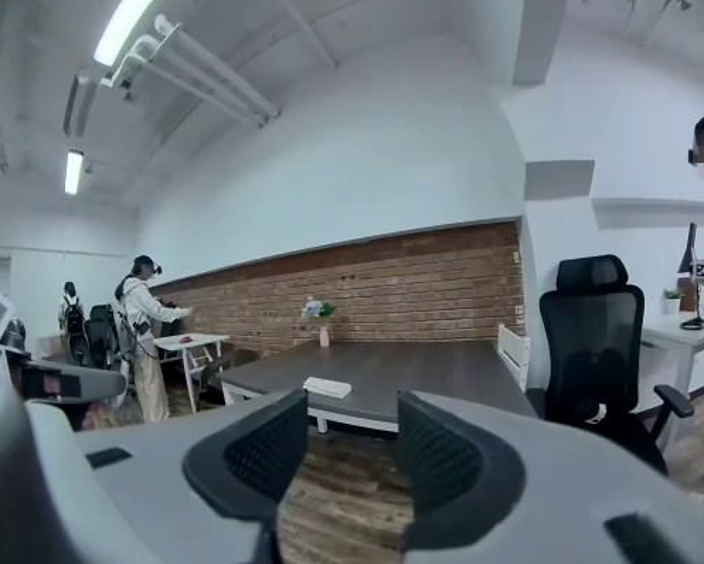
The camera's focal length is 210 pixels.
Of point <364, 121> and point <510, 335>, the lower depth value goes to point <510, 335>.
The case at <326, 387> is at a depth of 65.9 centimeters.
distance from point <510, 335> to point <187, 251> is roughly 304.5 centimeters
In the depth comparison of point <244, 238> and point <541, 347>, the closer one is point <541, 347>.
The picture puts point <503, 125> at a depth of 85.5 centimeters.
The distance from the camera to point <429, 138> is 111.4 centimeters.
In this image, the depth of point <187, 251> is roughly 216.6 centimeters.
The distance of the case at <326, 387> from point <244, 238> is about 154.2 centimeters.
